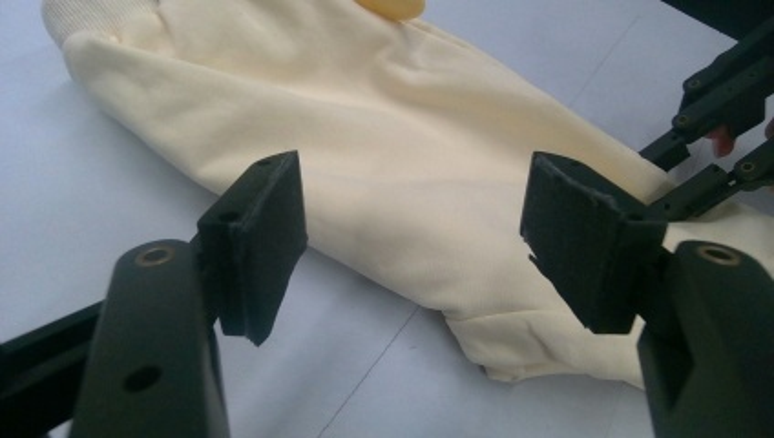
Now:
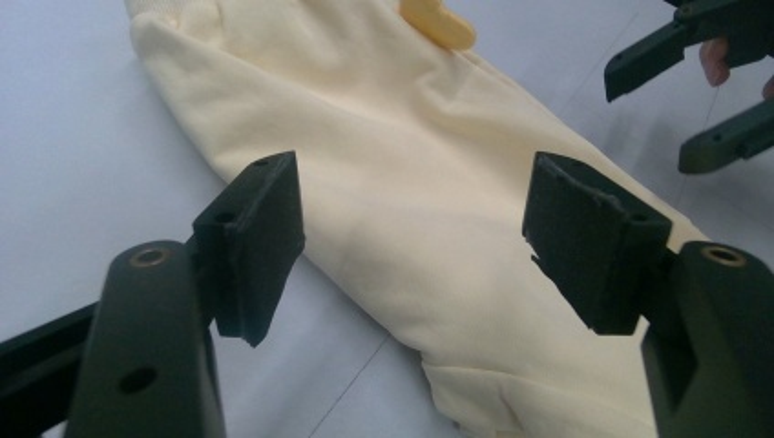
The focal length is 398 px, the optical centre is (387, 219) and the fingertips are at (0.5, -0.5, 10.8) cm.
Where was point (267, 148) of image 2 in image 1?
[251, 150]
